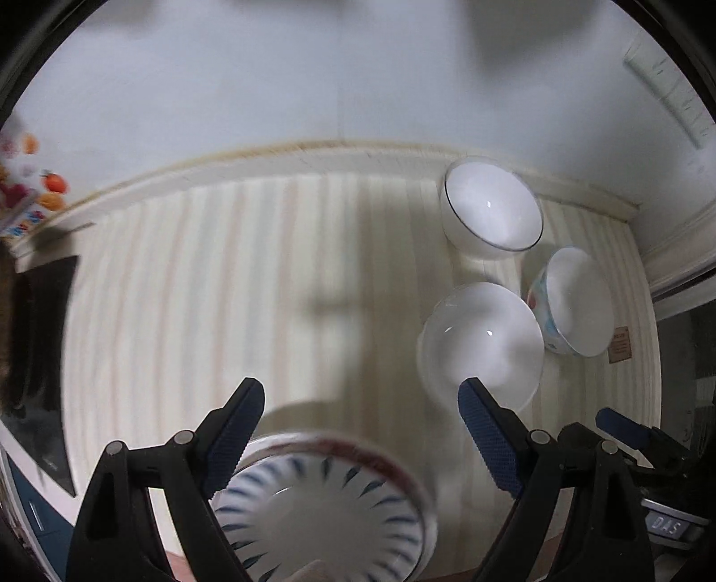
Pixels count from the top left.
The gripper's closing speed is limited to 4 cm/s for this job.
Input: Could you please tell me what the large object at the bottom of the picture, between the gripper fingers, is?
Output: It is a large bowl or dish with a pattern of dashes inside.
Input: Given point (354, 446) and point (332, 395), return the one closer to the camera. Answer in a sentence.
Output: Point (354, 446) is nearer the lens.
Input: Is the blue-striped bowl at pixel (327, 506) nearer than 3 inches to the camera or not?
Output: no
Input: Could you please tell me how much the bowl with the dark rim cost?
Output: I'm sorry, but the photo can't show what that bowl cost.
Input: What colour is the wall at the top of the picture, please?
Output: White, slightly bluish
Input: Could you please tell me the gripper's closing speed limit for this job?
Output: The gripper's closing speed limit is 4 cm/s.
Input: I need to know which of the white wall at pixel (313, 81) and point (537, 193) is farther from the camera. Answer in a sentence.
Output: The more distant is point (537, 193).
Input: What is the depth value of point (387, 371)? No need to be exact. Tell me briefly.
Output: 10 inches, roughly.
